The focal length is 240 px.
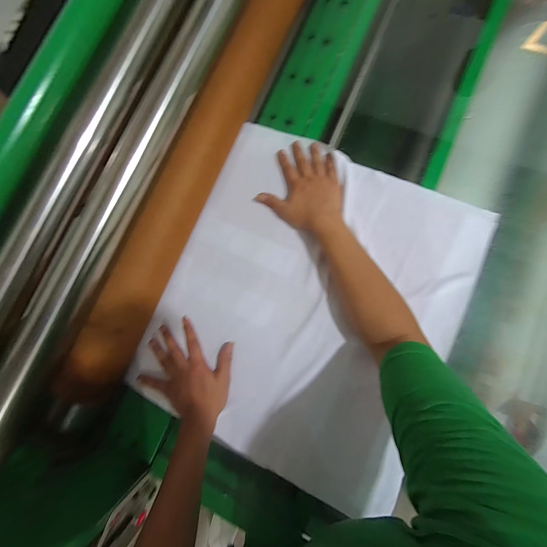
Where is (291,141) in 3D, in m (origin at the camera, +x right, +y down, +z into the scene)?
(0.036, -0.261, 0.475)

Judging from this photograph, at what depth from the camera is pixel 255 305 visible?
0.456m

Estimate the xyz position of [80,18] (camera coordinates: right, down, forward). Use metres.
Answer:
(-0.252, -0.332, 0.313)

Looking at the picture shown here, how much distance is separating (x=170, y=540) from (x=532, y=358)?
0.924 meters

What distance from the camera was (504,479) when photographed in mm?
169

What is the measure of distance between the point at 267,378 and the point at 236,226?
0.945 ft

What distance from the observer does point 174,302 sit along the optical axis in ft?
1.484

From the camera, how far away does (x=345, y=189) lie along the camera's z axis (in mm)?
451

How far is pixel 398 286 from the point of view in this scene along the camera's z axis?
16.90 inches

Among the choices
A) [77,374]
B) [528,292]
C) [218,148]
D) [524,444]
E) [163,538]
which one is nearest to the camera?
[163,538]

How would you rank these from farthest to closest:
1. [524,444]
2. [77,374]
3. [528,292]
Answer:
[528,292] > [524,444] > [77,374]

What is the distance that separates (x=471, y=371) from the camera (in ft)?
2.330

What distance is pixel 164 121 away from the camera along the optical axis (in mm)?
328

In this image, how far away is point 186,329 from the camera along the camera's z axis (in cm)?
44.3

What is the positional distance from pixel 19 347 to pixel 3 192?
0.184 metres

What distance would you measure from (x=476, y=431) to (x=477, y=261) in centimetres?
30.7

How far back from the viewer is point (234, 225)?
467 mm

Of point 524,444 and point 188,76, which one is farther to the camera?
point 524,444

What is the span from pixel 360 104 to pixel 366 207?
1.284m

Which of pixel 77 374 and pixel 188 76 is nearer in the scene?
pixel 188 76

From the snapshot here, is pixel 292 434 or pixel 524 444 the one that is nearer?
pixel 292 434

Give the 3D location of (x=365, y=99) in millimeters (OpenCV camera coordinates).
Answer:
(520, -988, 1364)

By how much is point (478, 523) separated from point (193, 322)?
16.26 inches
